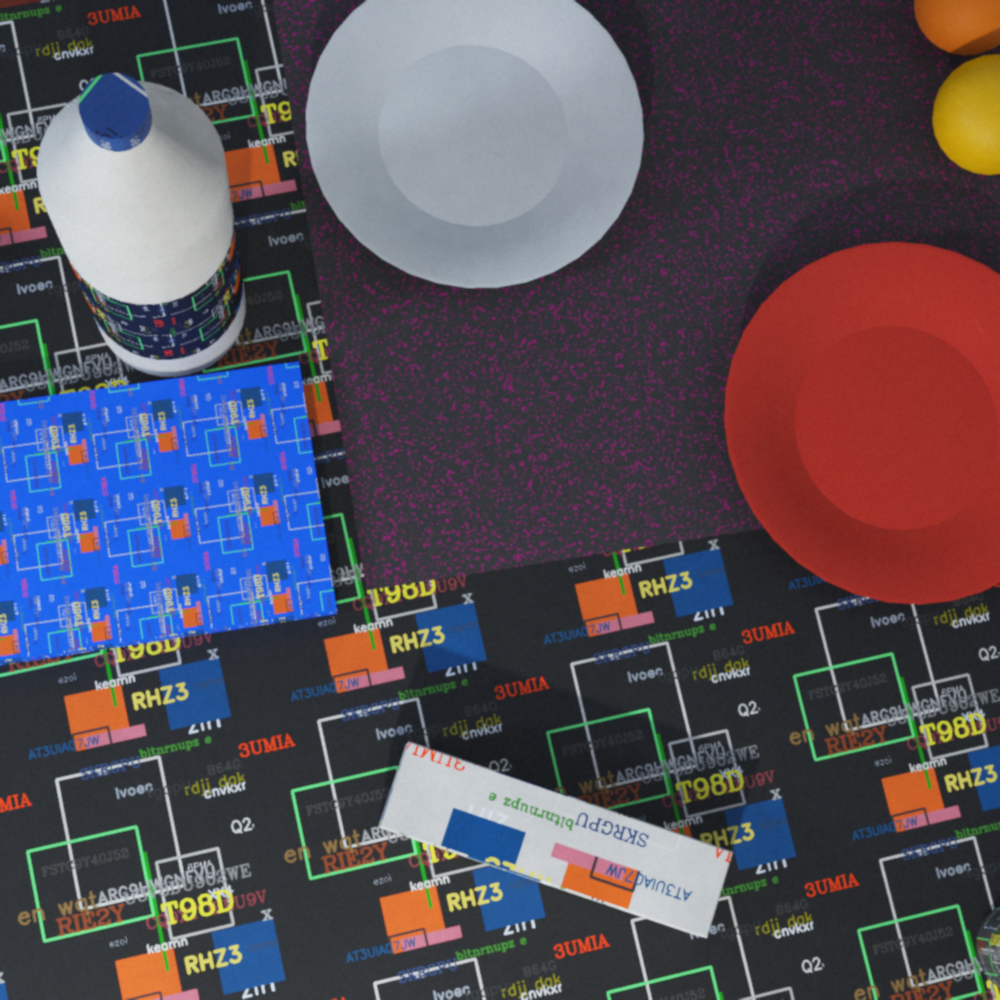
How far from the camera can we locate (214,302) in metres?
1.010

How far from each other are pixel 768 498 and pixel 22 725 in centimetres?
44.9

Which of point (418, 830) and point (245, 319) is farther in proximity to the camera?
point (245, 319)

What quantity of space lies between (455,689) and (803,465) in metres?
0.248

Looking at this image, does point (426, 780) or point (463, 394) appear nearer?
point (426, 780)

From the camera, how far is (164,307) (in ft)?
3.185

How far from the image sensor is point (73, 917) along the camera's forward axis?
1.055 metres

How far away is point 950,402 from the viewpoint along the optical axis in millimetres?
1149

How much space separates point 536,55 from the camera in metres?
1.161

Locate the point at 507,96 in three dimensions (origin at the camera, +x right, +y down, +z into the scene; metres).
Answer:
(0.005, -0.247, 1.158)

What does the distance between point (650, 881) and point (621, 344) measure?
1.046 feet

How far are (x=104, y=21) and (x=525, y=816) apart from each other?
0.539 metres

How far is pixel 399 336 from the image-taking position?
1.129m

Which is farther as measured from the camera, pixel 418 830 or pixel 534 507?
pixel 534 507

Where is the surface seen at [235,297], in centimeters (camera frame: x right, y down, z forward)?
(-14.7, -11.3, 105.4)

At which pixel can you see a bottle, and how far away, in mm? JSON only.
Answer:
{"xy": [146, 222], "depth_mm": 869}

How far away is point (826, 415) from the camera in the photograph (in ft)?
3.743

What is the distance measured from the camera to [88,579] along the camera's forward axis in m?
1.073
